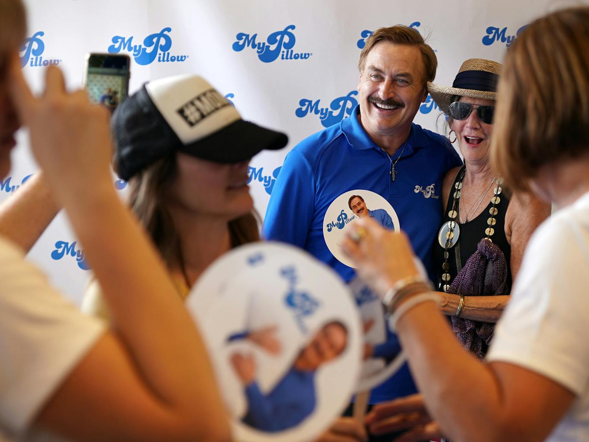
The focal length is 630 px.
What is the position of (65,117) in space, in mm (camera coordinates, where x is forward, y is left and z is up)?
(604, 221, 99)

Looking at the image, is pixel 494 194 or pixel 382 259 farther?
pixel 494 194

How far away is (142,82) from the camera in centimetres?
313

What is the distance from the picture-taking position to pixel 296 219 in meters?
2.17

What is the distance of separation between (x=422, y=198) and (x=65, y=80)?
1.64 metres

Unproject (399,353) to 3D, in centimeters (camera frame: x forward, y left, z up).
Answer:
(94, -16, -20)

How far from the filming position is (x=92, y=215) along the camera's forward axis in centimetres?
60

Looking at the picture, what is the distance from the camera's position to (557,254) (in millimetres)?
791

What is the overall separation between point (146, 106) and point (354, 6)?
6.75 ft

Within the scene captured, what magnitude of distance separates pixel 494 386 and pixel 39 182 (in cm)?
79

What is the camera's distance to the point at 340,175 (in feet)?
7.12

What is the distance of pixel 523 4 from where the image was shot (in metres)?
2.77

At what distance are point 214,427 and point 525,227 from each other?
1.56 m

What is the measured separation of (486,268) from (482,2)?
142 cm

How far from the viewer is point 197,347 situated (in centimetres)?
62

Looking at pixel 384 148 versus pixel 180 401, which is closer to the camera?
pixel 180 401

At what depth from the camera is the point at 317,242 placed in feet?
7.07

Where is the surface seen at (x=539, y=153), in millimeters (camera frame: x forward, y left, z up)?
(881, -343, 94)

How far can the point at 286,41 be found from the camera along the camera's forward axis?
9.84 feet

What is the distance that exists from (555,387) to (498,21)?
238 centimetres

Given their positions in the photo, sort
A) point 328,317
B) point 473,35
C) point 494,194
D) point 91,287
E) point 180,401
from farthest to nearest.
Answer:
1. point 473,35
2. point 494,194
3. point 91,287
4. point 328,317
5. point 180,401

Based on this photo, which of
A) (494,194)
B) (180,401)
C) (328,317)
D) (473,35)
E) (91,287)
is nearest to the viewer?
(180,401)

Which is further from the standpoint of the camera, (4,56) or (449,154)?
(449,154)
